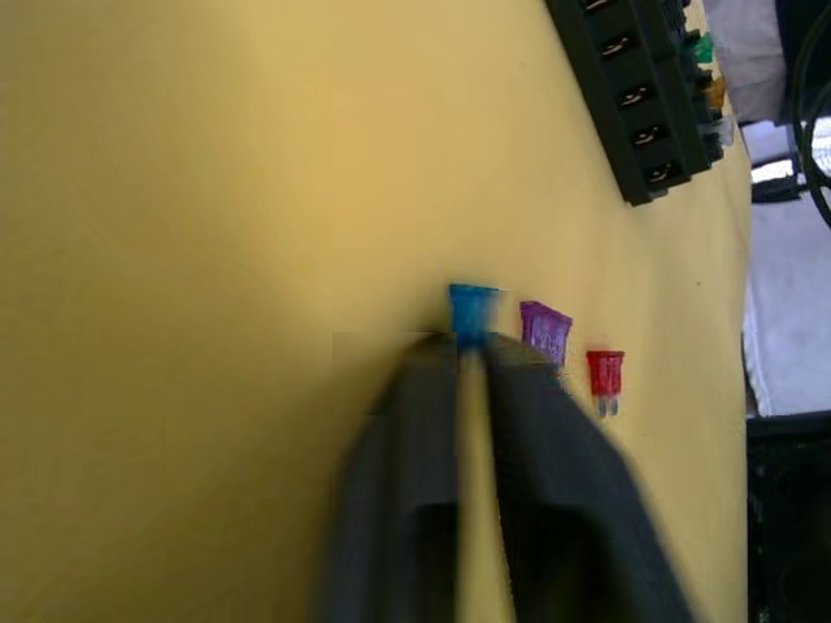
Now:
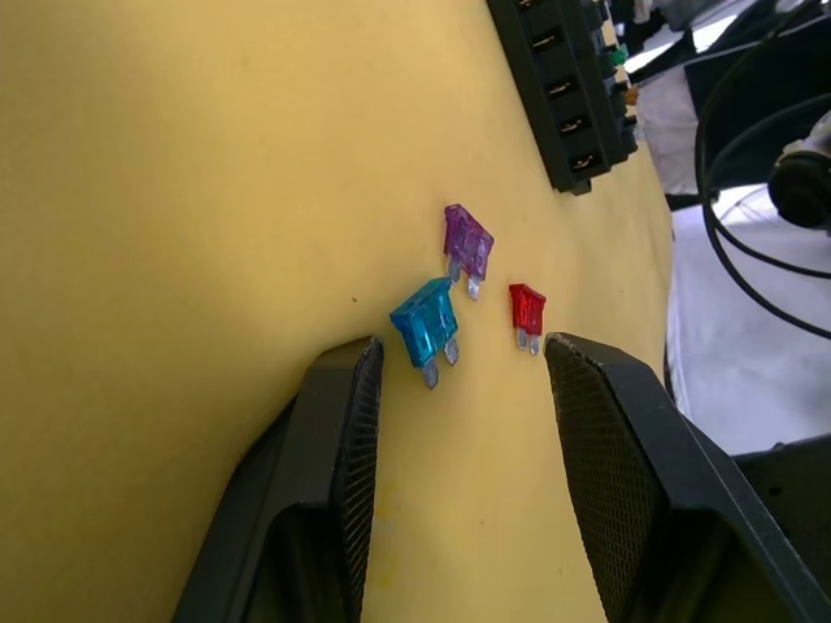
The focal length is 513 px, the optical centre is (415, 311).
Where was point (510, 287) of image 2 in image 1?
[588, 354]
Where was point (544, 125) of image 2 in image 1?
[615, 137]
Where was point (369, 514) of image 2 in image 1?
on the gripper
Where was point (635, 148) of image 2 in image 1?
[721, 154]
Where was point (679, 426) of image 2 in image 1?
on the gripper
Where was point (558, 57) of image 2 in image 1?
[632, 63]
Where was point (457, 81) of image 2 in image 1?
[522, 128]
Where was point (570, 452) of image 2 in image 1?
on the gripper
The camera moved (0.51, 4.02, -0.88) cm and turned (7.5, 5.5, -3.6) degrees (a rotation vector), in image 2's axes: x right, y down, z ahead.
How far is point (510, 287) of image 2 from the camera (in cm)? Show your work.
Match in image 1: (588, 354)
Lens distortion: small
Without the rotation = (588, 354) rotated by (-7.5, -5.5, 3.6) degrees = (533, 430)
Parallax in y = 430 - 287 = 143 px
Pixels from centre = 430 - 311 = 119 px
Depth = (focal length * move down - pixels from centre * move ahead) / parallax = (513 * 4.02 - 119 * (-0.88)) / 143 = (2062.26 - (-104.72)) / 143 = 2166.98 / 143 = 15.2 cm
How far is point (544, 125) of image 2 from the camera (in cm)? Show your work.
Match in image 1: (615, 137)
Lens distortion: small
Without the rotation = (615, 137) rotated by (-7.5, -5.5, 3.6) degrees = (562, 224)
Parallax in y = 224 - 125 = 99 px
Pixels from centre = 224 - 311 = -87 px
Depth = (focal length * move down - pixels from centre * move ahead) / parallax = (513 * 4.02 - (-87) * (-0.88)) / 99 = (2062.26 - 76.56) / 99 = 1985.7 / 99 = 20.1 cm
